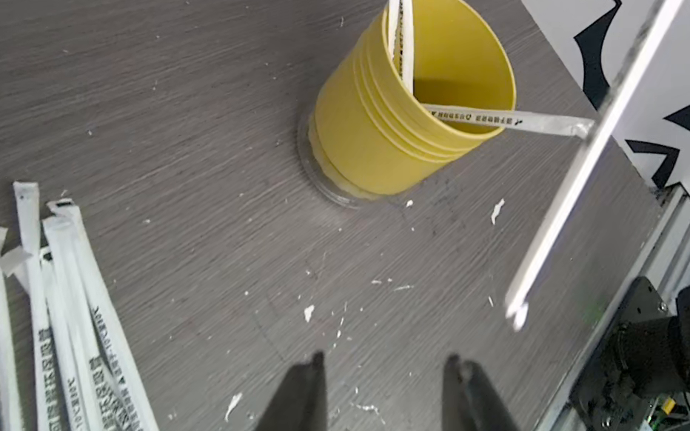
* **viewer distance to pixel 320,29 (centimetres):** 48.2
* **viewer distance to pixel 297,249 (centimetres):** 40.5
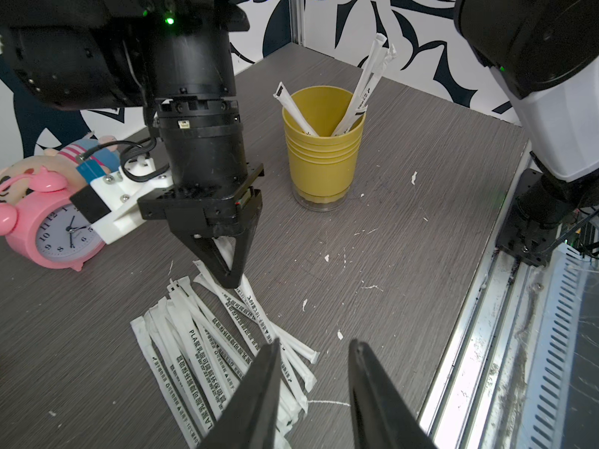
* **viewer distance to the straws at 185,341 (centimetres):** 32.7
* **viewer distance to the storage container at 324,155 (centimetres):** 34.0
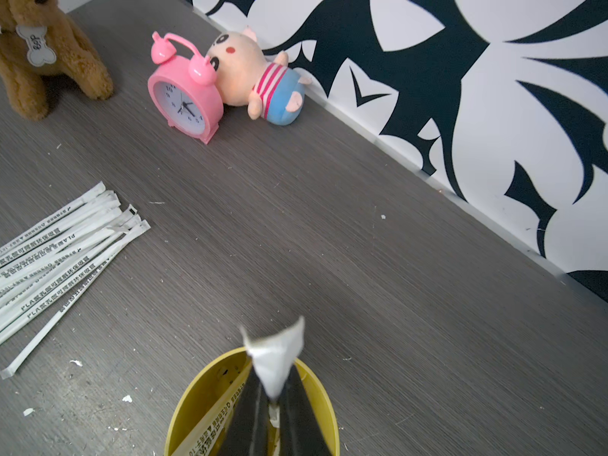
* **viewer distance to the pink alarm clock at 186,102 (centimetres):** 35.9
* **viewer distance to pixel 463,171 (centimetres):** 44.6
